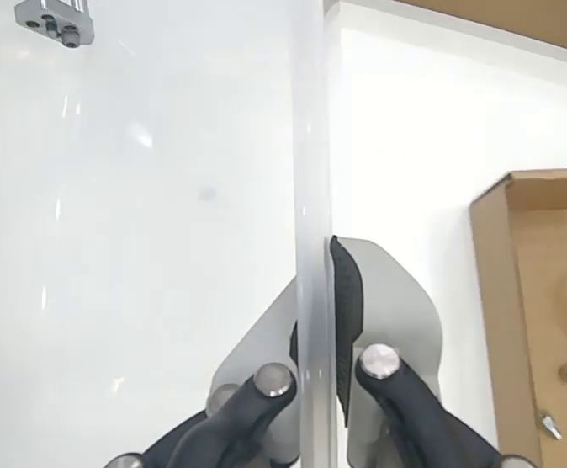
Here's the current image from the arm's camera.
**which one is more distant the surface at <442, 201> or the surface at <393, 422>**
surface at <442, 201>

**which one closer to camera, the surface at <365, 375> or the surface at <425, 219>?**
surface at <365, 375>

**What's the camera depth reading for the surface at <132, 140>? I need it in centimeters. Just the number.**
33

**Estimate depth: the surface at <35, 189>. I need it in centimeters. Just the number.**
33

**What distance separates the surface at <400, 240> from the camera? I need it in centimeters. Just the number.**
31

